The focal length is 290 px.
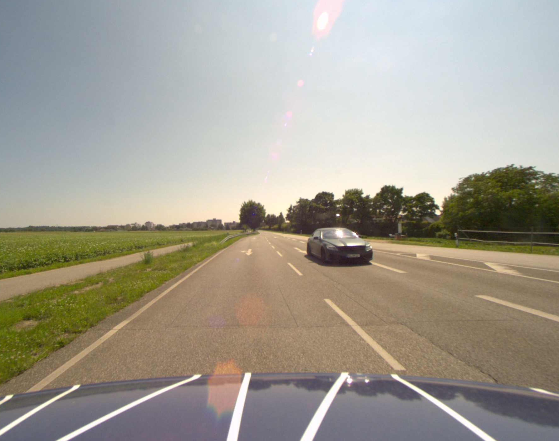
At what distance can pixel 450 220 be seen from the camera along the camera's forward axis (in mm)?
68854

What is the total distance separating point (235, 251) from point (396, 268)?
36.4ft

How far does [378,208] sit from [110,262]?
77.6 metres

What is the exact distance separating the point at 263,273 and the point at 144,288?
411 cm

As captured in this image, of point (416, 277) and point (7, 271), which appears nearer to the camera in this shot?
point (416, 277)

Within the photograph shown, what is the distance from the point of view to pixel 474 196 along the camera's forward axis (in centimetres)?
6955

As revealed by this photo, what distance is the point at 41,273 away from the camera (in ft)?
35.8

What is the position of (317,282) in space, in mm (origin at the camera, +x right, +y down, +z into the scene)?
(1049, 1837, 8533)

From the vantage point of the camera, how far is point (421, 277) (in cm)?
904

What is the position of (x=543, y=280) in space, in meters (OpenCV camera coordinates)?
(7.07, 1.66, 8.60)

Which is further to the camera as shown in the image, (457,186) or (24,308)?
(457,186)

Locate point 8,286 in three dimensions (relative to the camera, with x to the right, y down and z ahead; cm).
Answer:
(-902, 218, 842)

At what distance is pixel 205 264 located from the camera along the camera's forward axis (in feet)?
42.2

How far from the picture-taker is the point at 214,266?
39.7 ft

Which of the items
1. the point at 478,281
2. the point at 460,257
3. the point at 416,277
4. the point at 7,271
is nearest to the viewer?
the point at 478,281

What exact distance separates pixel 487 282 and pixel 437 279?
3.66 ft

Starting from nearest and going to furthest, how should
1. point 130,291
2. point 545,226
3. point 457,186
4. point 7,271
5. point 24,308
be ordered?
point 24,308, point 130,291, point 7,271, point 545,226, point 457,186

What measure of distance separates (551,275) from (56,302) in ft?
44.3

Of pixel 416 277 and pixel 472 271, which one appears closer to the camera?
pixel 416 277

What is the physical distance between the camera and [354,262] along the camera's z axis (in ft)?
41.6

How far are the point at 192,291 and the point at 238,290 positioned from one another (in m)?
1.26

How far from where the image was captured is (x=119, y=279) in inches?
355

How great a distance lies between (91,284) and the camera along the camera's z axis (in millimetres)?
7957
